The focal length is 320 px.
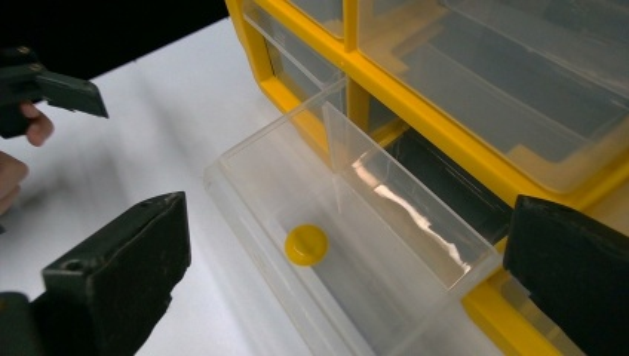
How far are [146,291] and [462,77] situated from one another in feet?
0.403

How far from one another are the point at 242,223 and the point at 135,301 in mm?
79

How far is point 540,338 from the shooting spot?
0.570ft

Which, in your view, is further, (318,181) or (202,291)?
(318,181)

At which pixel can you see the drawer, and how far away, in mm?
[349, 260], 231 mm

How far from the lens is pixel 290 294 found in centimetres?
12.5

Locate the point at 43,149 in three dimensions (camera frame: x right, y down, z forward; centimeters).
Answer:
(-27.6, -2.9, 32.7)

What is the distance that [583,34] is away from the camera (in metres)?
0.084

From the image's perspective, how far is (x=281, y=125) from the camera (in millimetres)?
172

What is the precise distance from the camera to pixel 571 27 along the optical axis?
0.279 feet

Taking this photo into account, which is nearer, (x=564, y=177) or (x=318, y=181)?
(x=564, y=177)

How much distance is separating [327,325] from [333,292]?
0.109 meters

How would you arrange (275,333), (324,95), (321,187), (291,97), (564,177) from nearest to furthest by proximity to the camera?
(564,177), (324,95), (275,333), (321,187), (291,97)

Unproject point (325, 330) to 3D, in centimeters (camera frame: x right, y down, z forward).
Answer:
(0.4, 5.5, 11.6)

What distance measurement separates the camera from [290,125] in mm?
176

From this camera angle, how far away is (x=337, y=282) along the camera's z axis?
225 millimetres

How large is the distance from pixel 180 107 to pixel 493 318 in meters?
0.324

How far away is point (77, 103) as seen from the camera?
218mm
